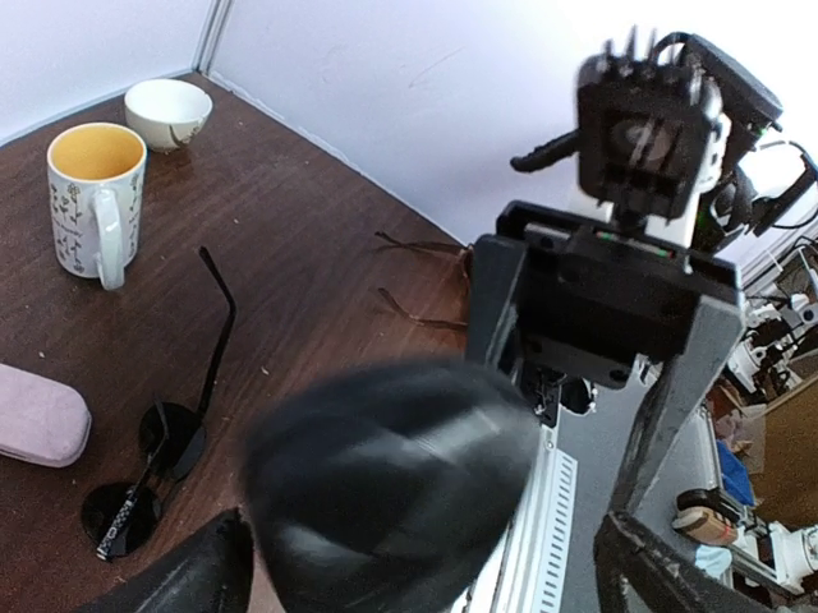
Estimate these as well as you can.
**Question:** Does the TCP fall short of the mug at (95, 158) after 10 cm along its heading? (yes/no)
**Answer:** yes

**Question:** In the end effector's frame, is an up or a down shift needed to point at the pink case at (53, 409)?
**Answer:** Move down.

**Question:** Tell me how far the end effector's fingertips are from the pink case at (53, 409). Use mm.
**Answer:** The gap is 290 mm.

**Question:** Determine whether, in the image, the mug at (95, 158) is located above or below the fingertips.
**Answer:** In the image, the mug at (95, 158) is above the fingertips.

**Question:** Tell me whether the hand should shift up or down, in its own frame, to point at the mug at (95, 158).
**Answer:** Move up.

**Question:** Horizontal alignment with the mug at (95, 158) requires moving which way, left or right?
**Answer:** Left, judging by the image.

